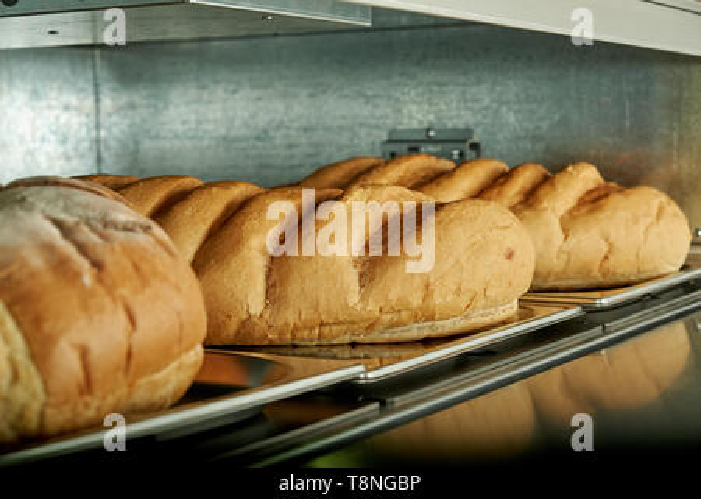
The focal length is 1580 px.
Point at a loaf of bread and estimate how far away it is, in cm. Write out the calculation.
Position in the image: (345, 278)
Opposite edges: (120, 194), (531, 275)
Size in pixels = √((531 − 120)² + (275 − 194)²) = 419 px
Actual size ≈ 22.0 cm
Depth = focal length × actual size ÷ size in pixels = 1580 × 22.0 ÷ 419 = 83.0 cm
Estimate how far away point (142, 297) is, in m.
0.643
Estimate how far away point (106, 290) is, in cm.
63.3
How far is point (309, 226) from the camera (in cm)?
83.1
